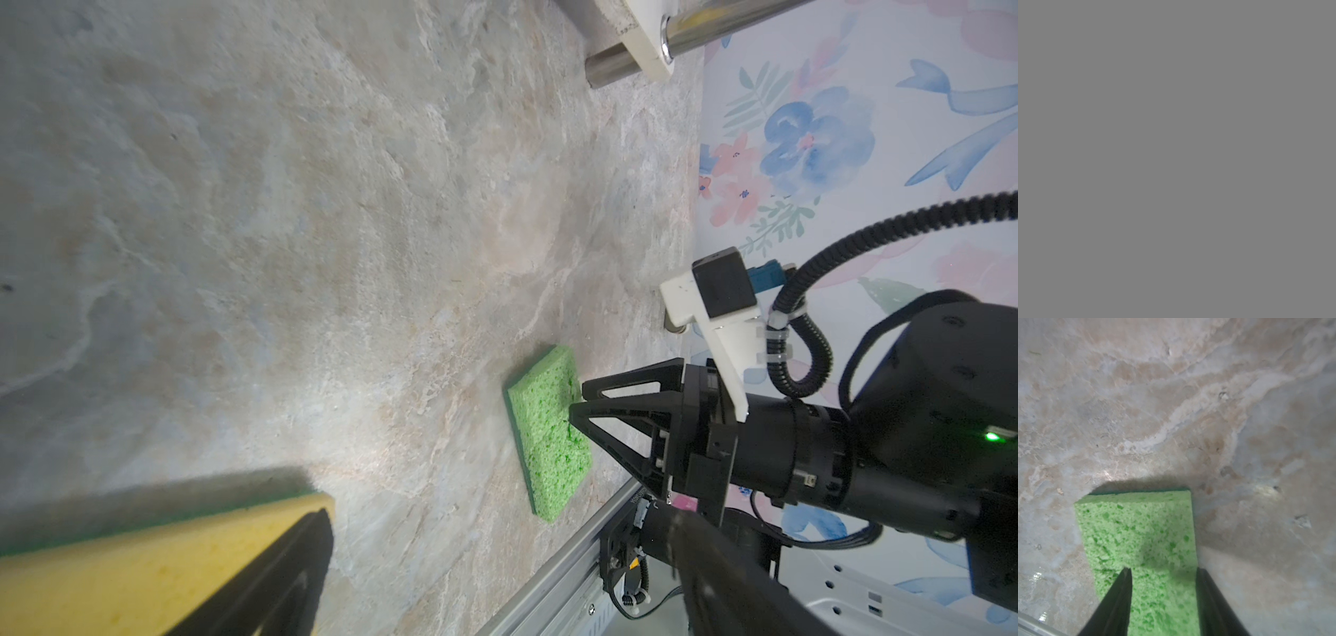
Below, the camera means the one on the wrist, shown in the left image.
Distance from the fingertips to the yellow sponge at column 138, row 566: 11.1 cm.
